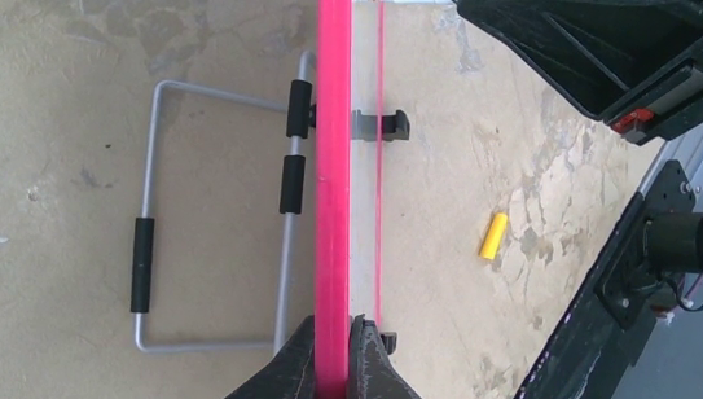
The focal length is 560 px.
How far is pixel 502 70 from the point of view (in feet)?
1.572

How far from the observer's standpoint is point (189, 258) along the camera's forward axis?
1.083 ft

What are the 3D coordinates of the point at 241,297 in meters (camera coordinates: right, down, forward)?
(-0.069, 0.061, 0.347)

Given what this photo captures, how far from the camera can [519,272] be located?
48.9cm

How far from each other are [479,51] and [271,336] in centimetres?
28.5

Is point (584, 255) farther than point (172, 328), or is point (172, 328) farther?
point (584, 255)

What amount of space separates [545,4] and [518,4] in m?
0.011

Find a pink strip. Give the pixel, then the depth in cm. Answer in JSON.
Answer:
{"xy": [334, 117], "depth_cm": 10.3}

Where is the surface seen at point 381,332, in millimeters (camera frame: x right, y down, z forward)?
(22, 98, 406)

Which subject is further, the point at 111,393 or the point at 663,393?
the point at 663,393

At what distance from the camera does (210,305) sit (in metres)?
0.336

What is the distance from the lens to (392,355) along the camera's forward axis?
0.411m

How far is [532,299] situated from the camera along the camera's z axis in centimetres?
49.7

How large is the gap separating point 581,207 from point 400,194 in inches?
8.88

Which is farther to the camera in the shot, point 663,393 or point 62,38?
point 663,393

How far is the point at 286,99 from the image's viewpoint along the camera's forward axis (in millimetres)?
368

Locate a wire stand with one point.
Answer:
(206, 220)

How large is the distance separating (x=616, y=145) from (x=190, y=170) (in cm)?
44.2

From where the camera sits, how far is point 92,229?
30.2cm
